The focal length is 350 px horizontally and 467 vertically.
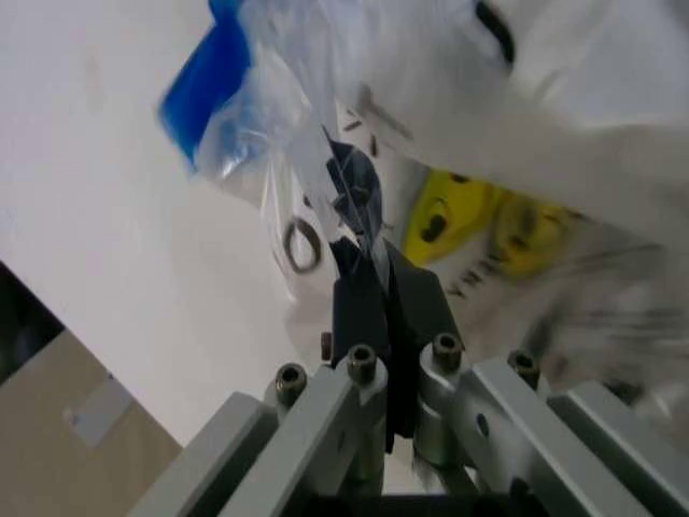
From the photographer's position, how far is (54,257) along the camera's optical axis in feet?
2.338

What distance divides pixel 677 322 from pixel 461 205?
16.6 centimetres

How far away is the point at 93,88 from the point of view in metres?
0.459

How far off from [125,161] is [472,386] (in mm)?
541

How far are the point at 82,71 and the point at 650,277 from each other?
0.632m

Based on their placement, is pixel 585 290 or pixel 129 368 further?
pixel 129 368

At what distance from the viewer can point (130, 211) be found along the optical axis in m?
0.529

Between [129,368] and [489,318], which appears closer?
[489,318]

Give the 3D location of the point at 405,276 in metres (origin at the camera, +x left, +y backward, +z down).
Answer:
(-0.022, -0.122, 0.004)

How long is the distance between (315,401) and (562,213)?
23.8 cm

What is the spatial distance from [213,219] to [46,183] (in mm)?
391

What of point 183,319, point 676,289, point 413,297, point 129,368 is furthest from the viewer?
point 129,368

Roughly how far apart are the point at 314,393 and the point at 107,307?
77.1 cm

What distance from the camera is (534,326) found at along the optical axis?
0.941 feet

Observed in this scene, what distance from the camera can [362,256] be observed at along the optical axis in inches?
5.16

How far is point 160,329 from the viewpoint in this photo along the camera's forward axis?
0.626 m

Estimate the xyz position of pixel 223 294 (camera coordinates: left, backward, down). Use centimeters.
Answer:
(17.0, -50.4, 3.5)

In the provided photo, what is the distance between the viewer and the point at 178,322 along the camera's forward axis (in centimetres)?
59.1

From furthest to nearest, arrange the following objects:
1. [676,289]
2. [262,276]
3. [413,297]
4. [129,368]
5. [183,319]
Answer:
[129,368]
[183,319]
[262,276]
[676,289]
[413,297]

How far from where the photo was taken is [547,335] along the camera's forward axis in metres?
0.286

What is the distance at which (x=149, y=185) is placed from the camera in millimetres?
485

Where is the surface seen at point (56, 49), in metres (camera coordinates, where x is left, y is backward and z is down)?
(0.380, -0.461, -0.214)
